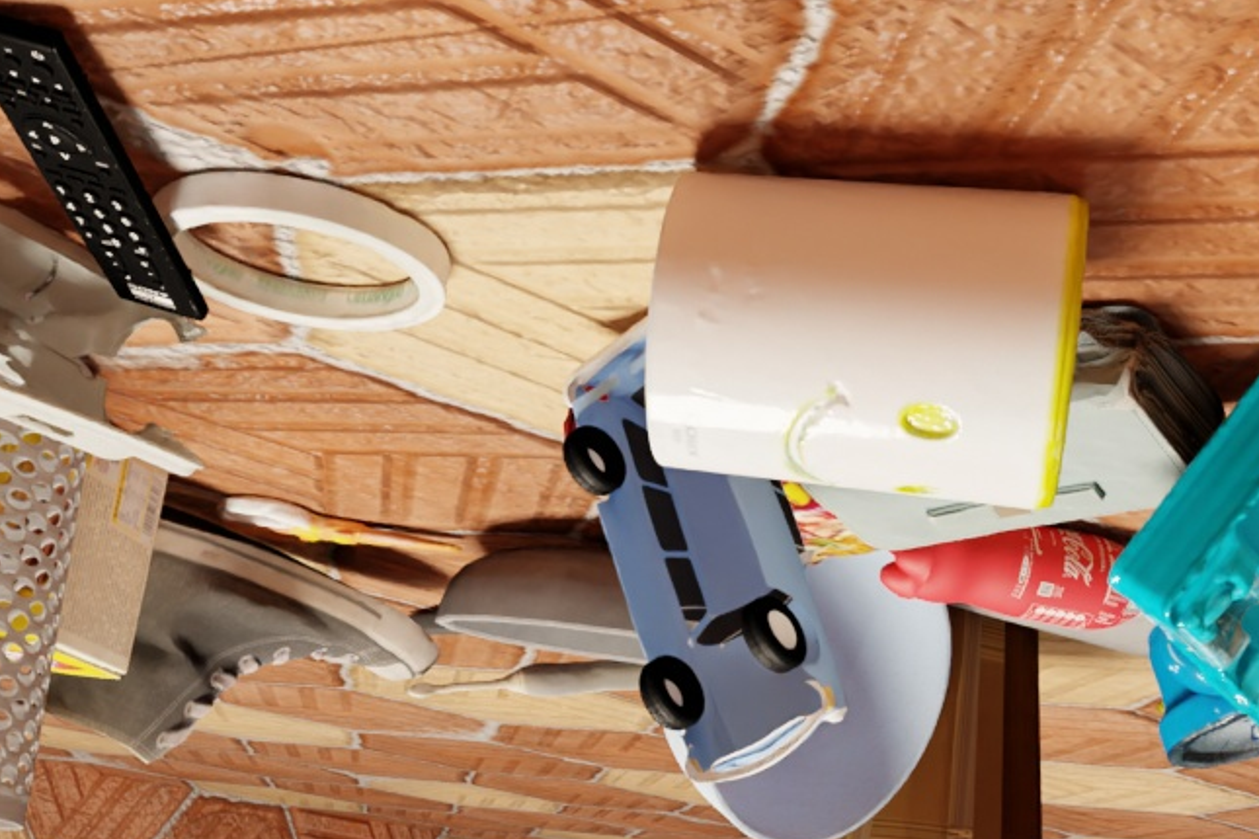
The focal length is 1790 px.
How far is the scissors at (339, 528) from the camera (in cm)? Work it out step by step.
Edge pixels: (223, 502), (458, 550)
Actual size parallel to the image plane ~ 12.3 cm
Apparent size = sqrt((458 - 223)**2 + (550 - 502)**2) = 240 px
Distance = focal length * actual size / apparent size = 1790 * 12.3 / 240 = 91.7 cm
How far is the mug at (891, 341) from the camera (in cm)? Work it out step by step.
Edge pixels: (646, 335), (1078, 335)
Actual size parallel to the image plane ~ 11.5 cm
Apparent size = 1078 - 646 = 432 px
Distance = focal length * actual size / apparent size = 1790 * 11.5 / 432 = 47.7 cm
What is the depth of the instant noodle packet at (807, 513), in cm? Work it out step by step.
Edge pixels: (565, 451), (873, 549)
Actual size parallel to the image plane ~ 12.4 cm
Apparent size = sqrt((873 - 565)**2 + (549 - 451)**2) = 323 px
Distance = focal length * actual size / apparent size = 1790 * 12.4 / 323 = 68.7 cm
